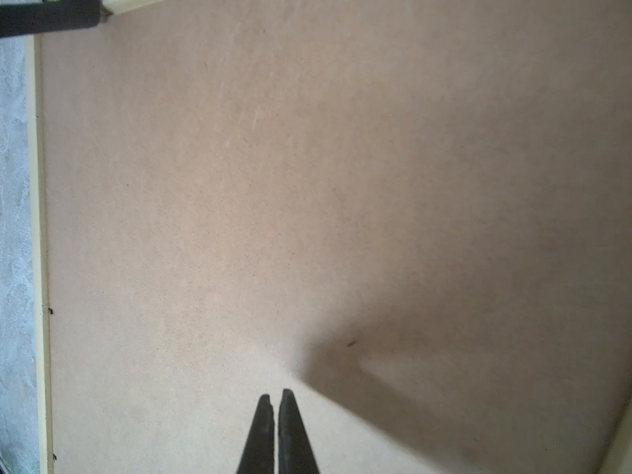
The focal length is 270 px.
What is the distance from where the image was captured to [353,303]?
0.339 feet

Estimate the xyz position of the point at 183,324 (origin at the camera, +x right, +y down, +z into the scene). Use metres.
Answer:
(-0.075, 0.046, 0.137)

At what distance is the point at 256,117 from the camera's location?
0.114m

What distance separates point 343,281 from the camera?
0.104 m

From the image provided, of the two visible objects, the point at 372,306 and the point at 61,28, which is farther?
the point at 61,28

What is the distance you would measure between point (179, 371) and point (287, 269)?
0.094m

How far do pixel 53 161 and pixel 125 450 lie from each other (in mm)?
209

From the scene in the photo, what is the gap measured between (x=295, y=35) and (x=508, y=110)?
0.075 m

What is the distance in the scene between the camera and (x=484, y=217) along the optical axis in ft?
0.289

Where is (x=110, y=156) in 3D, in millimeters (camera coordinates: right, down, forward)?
(-127, -47, 150)

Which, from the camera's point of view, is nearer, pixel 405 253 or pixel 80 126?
pixel 405 253

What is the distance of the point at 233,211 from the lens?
0.396 ft

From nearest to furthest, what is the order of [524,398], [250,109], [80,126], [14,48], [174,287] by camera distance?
[524,398] < [250,109] < [174,287] < [80,126] < [14,48]

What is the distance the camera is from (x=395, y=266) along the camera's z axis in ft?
0.320

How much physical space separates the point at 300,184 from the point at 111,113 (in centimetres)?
13.2

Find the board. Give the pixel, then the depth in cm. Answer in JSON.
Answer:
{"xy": [322, 205], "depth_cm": 10.5}

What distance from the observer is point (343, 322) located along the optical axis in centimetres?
10.5

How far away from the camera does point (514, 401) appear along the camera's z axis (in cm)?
8.8
